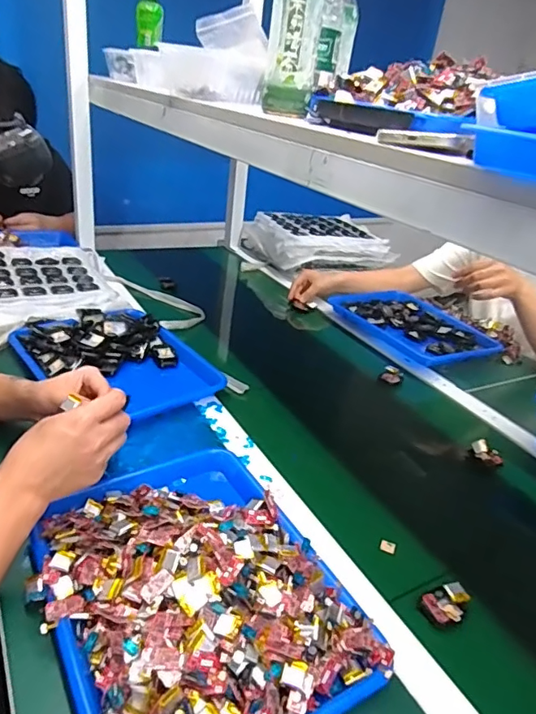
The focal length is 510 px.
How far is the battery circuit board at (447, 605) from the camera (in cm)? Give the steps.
Endpoints: (418, 601), (470, 601)
Real span ~ 5.3 cm
Span in the image = 470 - 418 = 52 px
Depth = focal length * real span / span in the image = 510 * 5.3 / 52 = 52.0 cm
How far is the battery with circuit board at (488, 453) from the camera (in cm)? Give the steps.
Endpoints: (473, 441), (499, 466)
Real span ~ 5.5 cm
Span in the image = sqrt((499 - 473)**2 + (466 - 441)**2) = 36 px
Depth = focal length * real span / span in the image = 510 * 5.5 / 36 = 77.9 cm
